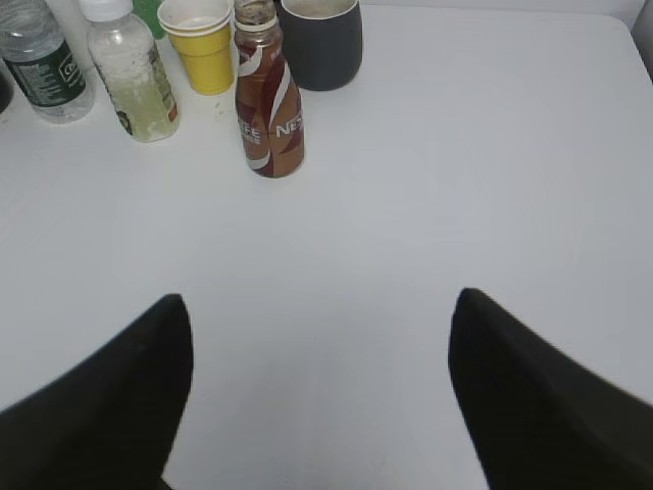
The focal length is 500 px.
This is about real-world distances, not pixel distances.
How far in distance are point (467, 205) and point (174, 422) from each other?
0.36m

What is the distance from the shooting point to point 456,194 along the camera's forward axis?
0.44 metres

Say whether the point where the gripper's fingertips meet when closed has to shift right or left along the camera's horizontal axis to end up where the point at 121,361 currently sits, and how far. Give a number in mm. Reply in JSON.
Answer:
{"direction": "left", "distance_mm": 34}

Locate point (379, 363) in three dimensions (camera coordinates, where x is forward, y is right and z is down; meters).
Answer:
(0.348, 0.035, 0.095)

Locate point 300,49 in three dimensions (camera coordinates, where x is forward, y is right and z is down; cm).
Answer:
(49.3, -2.8, -17.4)

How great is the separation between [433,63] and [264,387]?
0.39 meters

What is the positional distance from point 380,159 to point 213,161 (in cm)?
15.6

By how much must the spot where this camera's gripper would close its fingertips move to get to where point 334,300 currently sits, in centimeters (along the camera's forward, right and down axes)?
(25.7, 0.5, 3.1)

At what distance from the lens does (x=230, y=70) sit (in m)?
0.52

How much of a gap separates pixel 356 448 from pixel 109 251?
0.25 meters

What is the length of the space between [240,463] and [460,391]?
0.794 ft

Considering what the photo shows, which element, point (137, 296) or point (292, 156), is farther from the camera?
point (292, 156)

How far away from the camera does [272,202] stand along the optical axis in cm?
43.8

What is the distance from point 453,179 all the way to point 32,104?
16.15 inches

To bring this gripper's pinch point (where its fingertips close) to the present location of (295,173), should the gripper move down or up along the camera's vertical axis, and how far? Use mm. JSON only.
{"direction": "up", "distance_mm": 74}

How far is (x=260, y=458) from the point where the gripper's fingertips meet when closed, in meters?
0.23

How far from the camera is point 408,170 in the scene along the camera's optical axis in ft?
1.50

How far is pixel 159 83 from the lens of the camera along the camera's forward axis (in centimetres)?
45.3

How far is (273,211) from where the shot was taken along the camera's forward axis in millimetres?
432

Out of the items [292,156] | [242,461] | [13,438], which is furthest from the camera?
[292,156]

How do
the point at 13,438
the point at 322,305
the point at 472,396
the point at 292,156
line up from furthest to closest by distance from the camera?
the point at 292,156 > the point at 322,305 > the point at 472,396 > the point at 13,438

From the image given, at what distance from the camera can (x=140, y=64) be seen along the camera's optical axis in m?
0.43

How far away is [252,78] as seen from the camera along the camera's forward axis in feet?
1.24

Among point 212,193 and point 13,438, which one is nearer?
point 13,438

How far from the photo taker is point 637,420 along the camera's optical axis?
69 millimetres

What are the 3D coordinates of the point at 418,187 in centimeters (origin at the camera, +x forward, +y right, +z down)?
(44.3, 8.0, -3.5)

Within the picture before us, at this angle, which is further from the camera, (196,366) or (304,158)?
(304,158)
